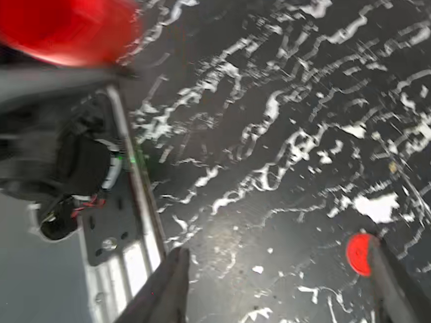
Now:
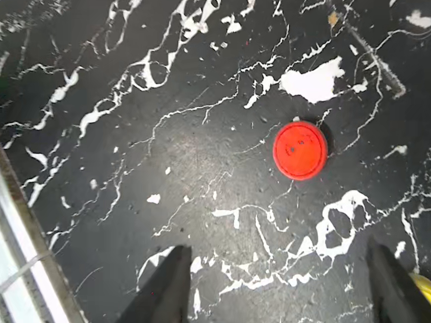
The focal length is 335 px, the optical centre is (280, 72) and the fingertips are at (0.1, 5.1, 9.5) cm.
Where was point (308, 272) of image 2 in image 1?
out of view
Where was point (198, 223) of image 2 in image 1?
[287, 293]
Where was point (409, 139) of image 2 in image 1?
out of view
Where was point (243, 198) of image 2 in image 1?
[321, 281]
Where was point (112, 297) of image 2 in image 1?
out of view
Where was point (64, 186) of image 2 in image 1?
[196, 248]
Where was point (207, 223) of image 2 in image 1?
[294, 295]
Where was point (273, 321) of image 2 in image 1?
out of view
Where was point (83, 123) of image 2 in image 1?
[216, 205]
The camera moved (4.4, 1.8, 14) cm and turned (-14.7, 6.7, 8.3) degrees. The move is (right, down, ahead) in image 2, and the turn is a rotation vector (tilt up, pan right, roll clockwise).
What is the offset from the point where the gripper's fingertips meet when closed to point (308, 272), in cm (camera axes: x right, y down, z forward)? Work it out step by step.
Match in image 1: out of view, so can't triangulate
Depth ≈ 20.4 cm
Right of the camera ≈ 1.7 cm
Down from the camera ≈ 11.4 cm
Offset = (right, down, depth) - fingertips = (1.7, 11.4, 20.4) - (0.1, 5.1, 9.5) = (1.6, 6.3, 10.9) cm
Between the fingers? no
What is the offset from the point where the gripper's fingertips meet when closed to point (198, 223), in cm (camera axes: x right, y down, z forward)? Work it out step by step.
Match in image 1: (287, 293)
Lens distortion: small
Corrected for the turn = (287, 293) rotated by (14.7, -6.7, -8.3) degrees = (272, 185)
Shift in x = 272 - 198 = 74 px
Pixels from centre = 272 - 280 = -8 px
Depth = (focal length * move right - pixels from centre * move ahead) / shift = (335 * 4.4 - (-8) * 14) / 74 = (1474 - (-112)) / 74 = 1586 / 74 = 21.4 cm
Right of the camera ≈ -5.3 cm
Down from the camera ≈ 9.0 cm
Offset = (right, down, depth) - fingertips = (-5.3, 9.0, 21.4) - (0.1, 5.1, 9.5) = (-5.4, 3.9, 11.9) cm
Between the fingers? no
